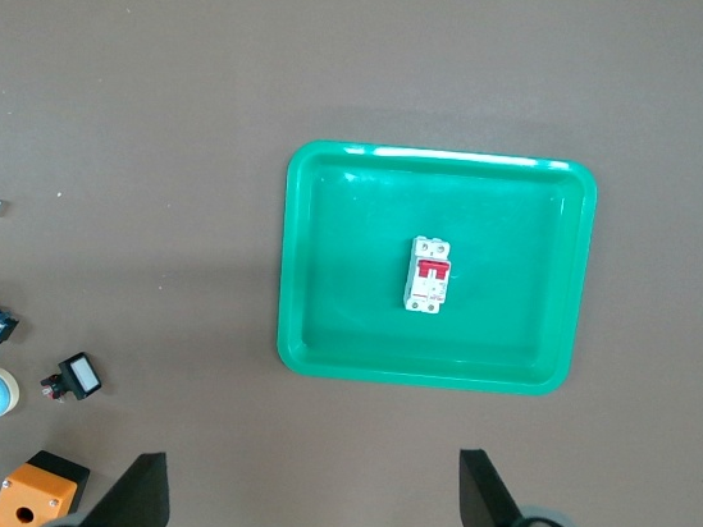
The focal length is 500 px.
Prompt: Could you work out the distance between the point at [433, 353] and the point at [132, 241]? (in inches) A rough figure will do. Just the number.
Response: 15

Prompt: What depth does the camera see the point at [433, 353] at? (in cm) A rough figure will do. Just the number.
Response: 58

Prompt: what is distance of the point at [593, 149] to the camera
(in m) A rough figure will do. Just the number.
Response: 0.55

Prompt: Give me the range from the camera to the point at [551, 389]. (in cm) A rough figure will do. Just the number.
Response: 56

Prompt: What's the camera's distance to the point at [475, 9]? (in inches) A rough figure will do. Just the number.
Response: 21

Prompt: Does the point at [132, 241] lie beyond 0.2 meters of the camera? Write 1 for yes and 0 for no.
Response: 1

